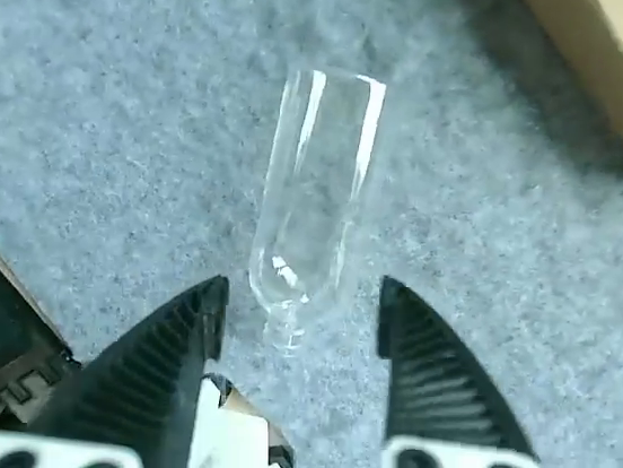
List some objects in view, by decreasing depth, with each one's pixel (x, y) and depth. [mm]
- cardboard box: [280, 453], 238 mm
- clear glass bottle: [313, 206], 210 mm

